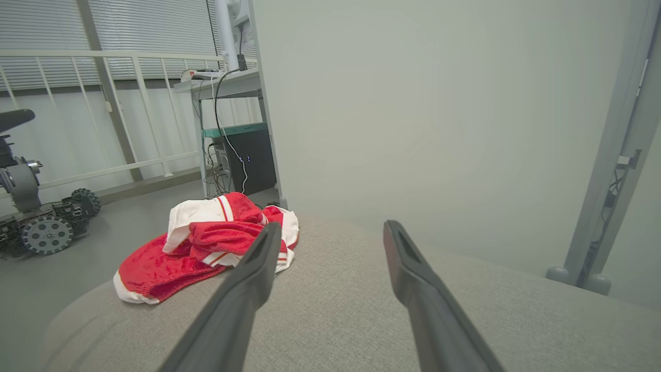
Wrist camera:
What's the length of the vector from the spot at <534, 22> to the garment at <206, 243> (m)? approx 0.686 metres
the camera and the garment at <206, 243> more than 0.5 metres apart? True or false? False
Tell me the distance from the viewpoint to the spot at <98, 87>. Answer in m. That's 2.108 metres.
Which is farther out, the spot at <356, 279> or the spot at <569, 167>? The spot at <569, 167> is deeper.
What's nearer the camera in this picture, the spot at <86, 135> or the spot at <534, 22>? That would be the spot at <534, 22>.
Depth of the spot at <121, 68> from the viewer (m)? Its depth is about 2.161 metres.
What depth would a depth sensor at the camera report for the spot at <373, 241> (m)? 0.467 metres, roughly.
